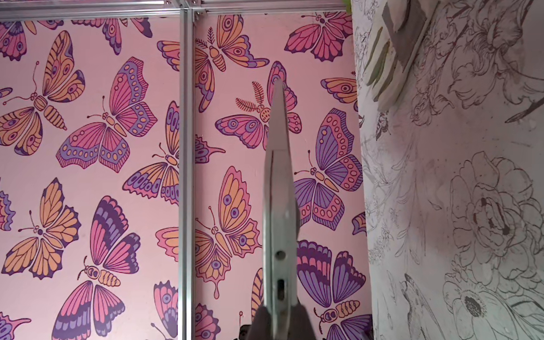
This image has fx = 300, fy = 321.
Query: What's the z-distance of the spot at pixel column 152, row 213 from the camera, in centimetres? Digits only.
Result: 71.4
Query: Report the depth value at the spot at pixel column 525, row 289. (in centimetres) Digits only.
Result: 21.1
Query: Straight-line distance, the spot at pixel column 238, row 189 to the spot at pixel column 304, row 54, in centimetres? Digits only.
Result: 34.9
